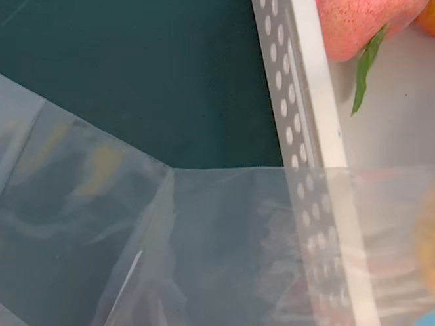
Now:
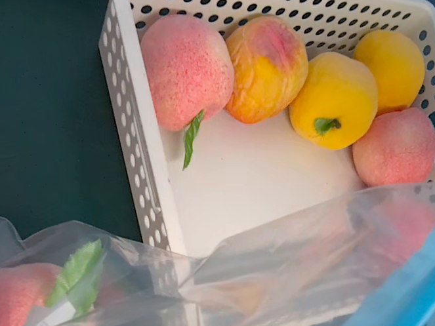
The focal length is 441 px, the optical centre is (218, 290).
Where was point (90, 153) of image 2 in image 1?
[230, 104]
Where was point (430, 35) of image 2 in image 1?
out of view
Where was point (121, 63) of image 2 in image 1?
out of view
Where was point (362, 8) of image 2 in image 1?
out of view
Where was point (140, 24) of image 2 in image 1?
out of view
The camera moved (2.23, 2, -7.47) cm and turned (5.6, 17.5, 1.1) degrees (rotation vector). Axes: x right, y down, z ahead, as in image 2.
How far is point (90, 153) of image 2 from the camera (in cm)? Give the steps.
In image 1: (230, 104)
Lens distortion: small, but non-square pixels can throw off triangulation
Estimated depth ~ 32.8 cm
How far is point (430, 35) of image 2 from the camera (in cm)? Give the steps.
In image 1: out of view, so can't triangulate
Estimated depth ~ 42.8 cm
